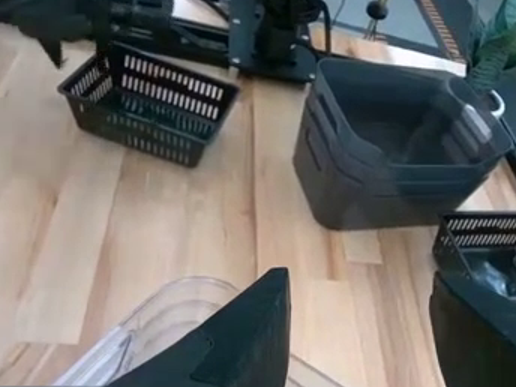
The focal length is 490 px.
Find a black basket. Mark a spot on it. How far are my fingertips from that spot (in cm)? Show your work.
Where the fingertips would meet: pixel (370, 286), depth ≈ 10.9 cm
Black basket: pixel (149, 104), depth ≈ 57.4 cm
Forward = object depth - fingertip depth = 57.4 - 10.9 = 46.5 cm
Right of the fingertips ≈ -21.7 cm
Down from the fingertips ≈ -13.7 cm
Distance = √(forward² + right² + down²) = √(46.5² + (-21.7)² + (-13.7)²) = 53.1 cm
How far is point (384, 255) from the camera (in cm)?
52.9
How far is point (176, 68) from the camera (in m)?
0.56
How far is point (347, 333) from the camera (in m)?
0.45
